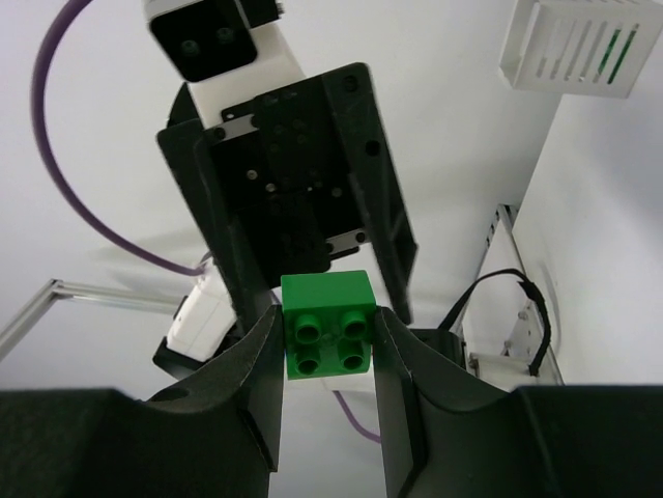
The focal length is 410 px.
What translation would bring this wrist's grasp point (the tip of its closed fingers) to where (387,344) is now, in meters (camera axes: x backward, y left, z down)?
(0.038, -0.016, 0.003)

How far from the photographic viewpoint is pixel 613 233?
0.377 m

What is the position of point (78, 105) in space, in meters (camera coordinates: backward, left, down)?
(-0.718, 0.465, -0.265)

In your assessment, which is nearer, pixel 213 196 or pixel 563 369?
pixel 213 196

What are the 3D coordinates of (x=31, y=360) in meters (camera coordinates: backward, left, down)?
(-1.278, 0.975, 0.337)

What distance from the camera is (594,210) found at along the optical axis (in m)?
0.414

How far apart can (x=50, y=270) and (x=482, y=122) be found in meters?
1.066

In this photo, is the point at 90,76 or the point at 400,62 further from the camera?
the point at 90,76

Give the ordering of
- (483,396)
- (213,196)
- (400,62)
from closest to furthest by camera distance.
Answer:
(483,396) → (213,196) → (400,62)

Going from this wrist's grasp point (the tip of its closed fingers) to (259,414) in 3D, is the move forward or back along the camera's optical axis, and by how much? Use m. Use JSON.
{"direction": "back", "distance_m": 0.062}

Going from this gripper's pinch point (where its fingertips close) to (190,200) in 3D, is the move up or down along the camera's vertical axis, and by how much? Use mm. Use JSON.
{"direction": "up", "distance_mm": 46}

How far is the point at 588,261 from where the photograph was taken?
0.415m

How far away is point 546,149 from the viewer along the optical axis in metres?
0.549

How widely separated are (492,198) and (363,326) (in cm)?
65.3

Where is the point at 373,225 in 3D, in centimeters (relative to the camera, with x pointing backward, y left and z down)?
(-17.4, -1.5, -1.2)

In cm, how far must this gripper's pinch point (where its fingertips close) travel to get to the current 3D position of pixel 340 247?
9.0

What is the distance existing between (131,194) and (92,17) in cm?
32.8

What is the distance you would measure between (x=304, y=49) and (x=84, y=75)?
387 millimetres

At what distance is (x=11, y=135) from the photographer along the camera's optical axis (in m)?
0.775

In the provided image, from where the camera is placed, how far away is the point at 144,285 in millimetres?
1018

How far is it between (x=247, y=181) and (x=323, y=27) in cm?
45.5

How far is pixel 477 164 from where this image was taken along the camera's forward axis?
2.249ft

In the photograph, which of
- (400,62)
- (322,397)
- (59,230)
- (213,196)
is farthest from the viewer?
(322,397)

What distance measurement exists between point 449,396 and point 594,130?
46.8 cm

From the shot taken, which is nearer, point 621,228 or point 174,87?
point 621,228

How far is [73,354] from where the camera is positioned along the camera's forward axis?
122.0cm

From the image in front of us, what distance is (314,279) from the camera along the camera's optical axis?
15.0 centimetres
